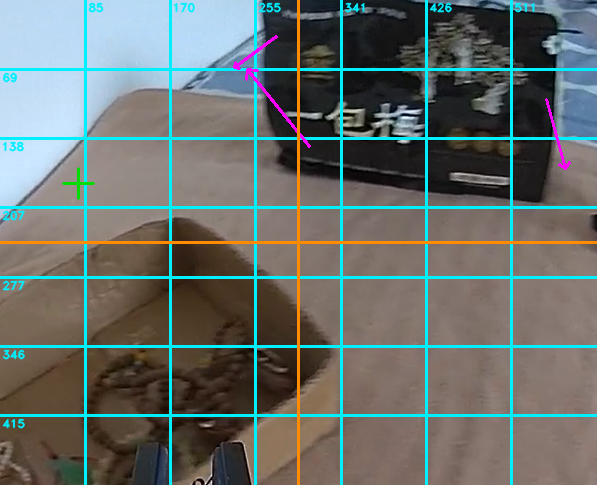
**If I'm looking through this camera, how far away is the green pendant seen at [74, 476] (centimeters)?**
Somewhere near 28.4 cm.

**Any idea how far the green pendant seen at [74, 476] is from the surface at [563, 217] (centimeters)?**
~40.0 cm

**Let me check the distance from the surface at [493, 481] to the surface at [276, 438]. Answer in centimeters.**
It's about 12.0 cm.

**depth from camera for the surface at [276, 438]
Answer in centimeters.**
Approximately 26.1 cm.

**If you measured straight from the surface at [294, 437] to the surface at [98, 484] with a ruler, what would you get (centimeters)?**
Somewhere around 11.3 cm.

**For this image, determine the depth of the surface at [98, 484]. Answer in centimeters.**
Somewhere near 27.9 cm.

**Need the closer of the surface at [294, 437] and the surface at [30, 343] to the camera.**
It looks like the surface at [294, 437] is nearer.

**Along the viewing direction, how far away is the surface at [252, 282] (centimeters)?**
The depth is 32.6 cm.

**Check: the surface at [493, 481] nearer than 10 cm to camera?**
nope

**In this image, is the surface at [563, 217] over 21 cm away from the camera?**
yep

